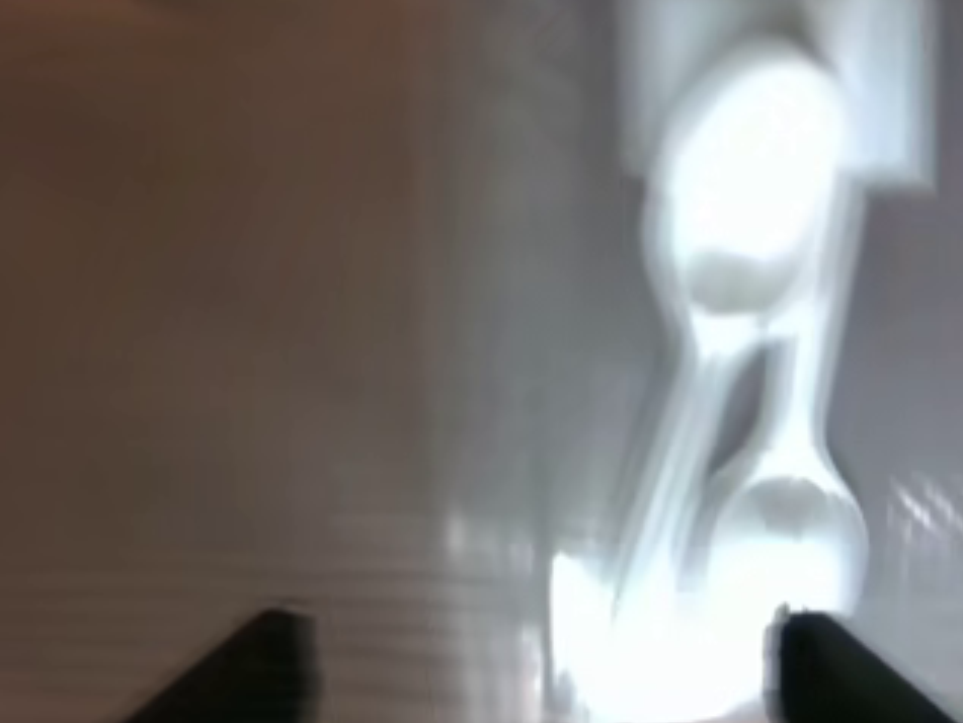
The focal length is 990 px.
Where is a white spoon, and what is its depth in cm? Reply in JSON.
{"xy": [748, 159], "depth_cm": 22.1}
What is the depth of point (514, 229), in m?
0.228
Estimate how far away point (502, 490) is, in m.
0.241
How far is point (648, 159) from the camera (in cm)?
22.3
